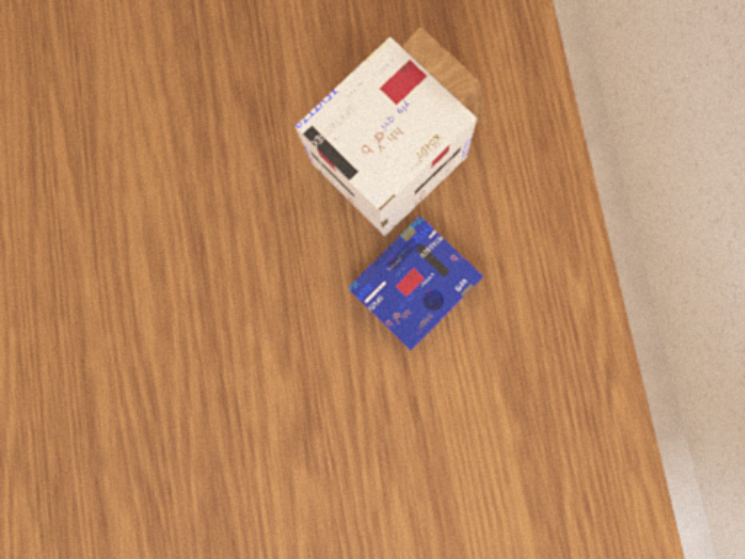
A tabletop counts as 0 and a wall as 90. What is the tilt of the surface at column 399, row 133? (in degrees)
0 degrees.
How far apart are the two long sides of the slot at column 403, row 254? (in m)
0.01 metres.
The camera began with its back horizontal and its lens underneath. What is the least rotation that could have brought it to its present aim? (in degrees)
9 degrees.
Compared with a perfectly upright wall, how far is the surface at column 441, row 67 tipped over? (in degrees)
78 degrees.
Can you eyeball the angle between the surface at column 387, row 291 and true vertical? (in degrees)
90 degrees.
